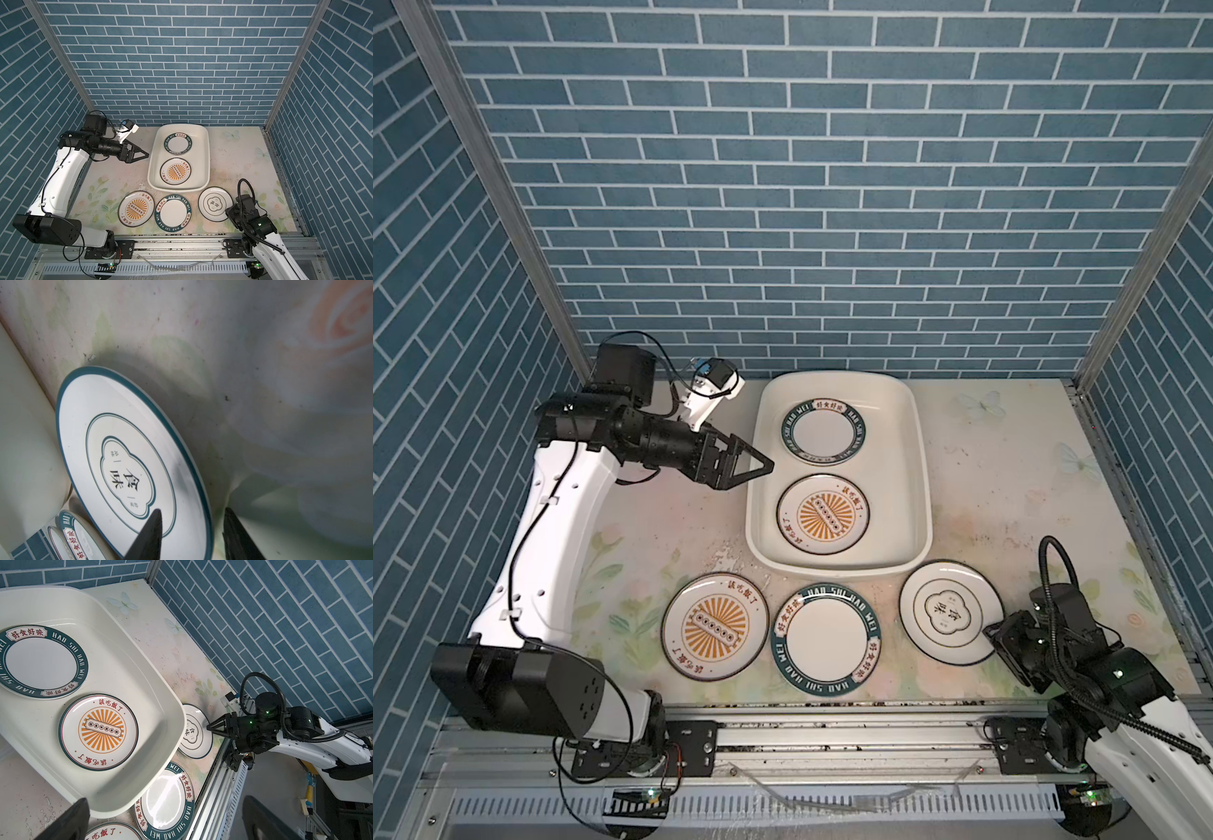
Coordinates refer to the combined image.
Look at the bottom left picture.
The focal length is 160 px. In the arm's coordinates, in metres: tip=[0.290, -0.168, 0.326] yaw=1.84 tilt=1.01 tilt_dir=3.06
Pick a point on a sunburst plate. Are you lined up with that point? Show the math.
Sunburst plate: pixel (98, 732)
Spot straight below the gripper: (94, 798)
Gap right in the image ≈ -0.016 m, after correcting for the viewing angle (in raw pixels, the point is right of the landing spot)
Gap up in the image ≈ 0.134 m
Image right, in the arm's axes = (cos(yaw), sin(yaw)) = (cos(1.84), sin(1.84)) = (-0.266, 0.964)
Image up, in the arm's axes = (-sin(yaw), cos(yaw)) = (-0.964, -0.266)
Move = gap right * image right + gap up * image up = -0.016 * (-0.266, 0.964) + 0.134 * (-0.964, -0.266) = (-0.125, -0.051) m
Target = tip + move = (0.290, -0.168) + (-0.125, -0.051) = (0.165, -0.219) m
Distance to move = sqrt((-0.125)^2 + (-0.051)^2) = 0.135 m
Lined up (within 0.02 m)? 0.135 >= 0.02, so no
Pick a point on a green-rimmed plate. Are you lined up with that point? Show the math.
Green-rimmed plate: pixel (41, 662)
Spot straight below the gripper: (94, 798)
Gap right in the image ≈ -0.164 m
Gap up in the image ≈ 0.265 m
Image right, in the arm's axes = (cos(yaw), sin(yaw)) = (cos(1.84), sin(1.84)) = (-0.266, 0.964)
Image up, in the arm's axes = (-sin(yaw), cos(yaw)) = (-0.964, -0.266)
Move = gap right * image right + gap up * image up = -0.164 * (-0.266, 0.964) + 0.265 * (-0.964, -0.266) = (-0.212, -0.229) m
Target = tip + move = (0.290, -0.168) + (-0.212, -0.229) = (0.078, -0.397) m
Distance to move = sqrt((-0.212)^2 + (-0.229)^2) = 0.312 m
Lined up (within 0.02 m)? 0.312 >= 0.02, so no
